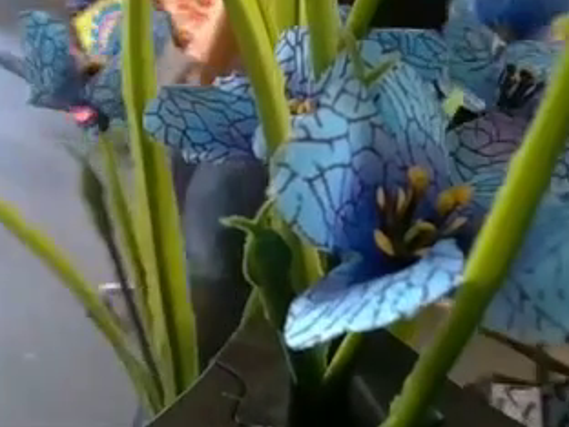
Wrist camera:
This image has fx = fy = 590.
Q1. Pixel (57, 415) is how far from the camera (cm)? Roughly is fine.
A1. 137

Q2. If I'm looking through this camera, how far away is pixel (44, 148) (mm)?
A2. 2194

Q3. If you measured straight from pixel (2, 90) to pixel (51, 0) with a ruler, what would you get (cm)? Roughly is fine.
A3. 100

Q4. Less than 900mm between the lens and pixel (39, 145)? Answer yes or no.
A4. no

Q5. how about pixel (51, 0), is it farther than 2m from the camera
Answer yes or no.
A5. yes

